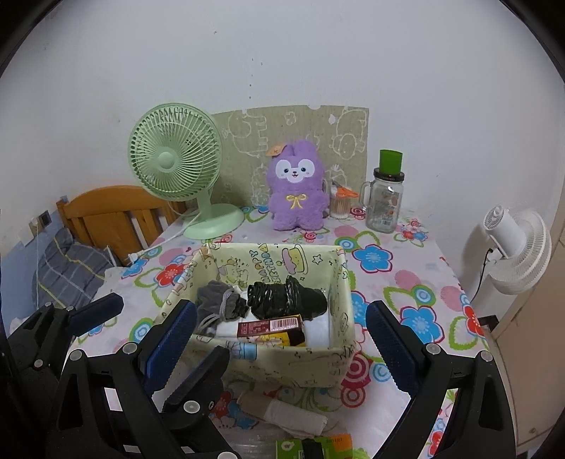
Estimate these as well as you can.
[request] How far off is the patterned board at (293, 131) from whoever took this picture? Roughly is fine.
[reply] 514 millimeters.
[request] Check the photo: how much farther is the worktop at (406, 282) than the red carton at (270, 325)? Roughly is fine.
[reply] 110 millimeters.
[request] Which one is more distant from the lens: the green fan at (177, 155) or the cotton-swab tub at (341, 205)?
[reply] The cotton-swab tub.
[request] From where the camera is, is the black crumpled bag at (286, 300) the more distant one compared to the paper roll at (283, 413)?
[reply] Yes.
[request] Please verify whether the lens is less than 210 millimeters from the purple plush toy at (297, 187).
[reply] No.
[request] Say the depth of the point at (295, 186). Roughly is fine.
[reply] 476 millimeters.
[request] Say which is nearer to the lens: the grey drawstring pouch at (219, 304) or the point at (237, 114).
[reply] The grey drawstring pouch at (219, 304).
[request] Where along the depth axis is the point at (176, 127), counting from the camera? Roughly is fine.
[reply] 332 millimeters.
